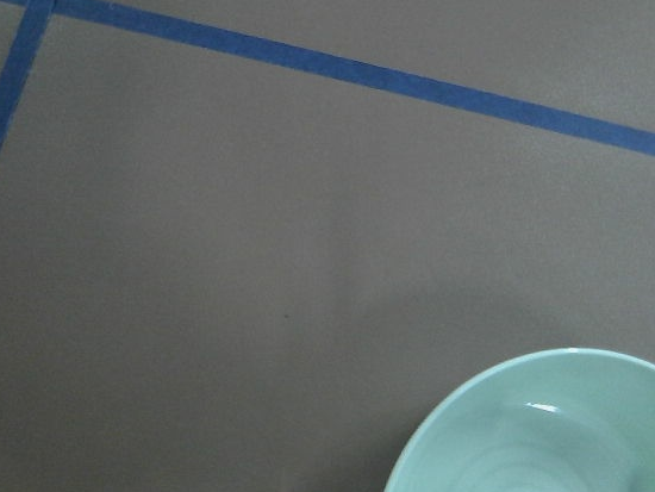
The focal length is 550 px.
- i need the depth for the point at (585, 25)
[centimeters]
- ~23.5 centimeters
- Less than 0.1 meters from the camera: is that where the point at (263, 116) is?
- no
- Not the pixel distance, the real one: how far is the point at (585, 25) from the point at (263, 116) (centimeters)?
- ~14.2 centimeters
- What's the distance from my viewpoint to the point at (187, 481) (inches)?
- ~7.2 inches
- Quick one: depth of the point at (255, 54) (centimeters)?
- ~22.0 centimeters
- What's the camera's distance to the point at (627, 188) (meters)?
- ~0.219 meters
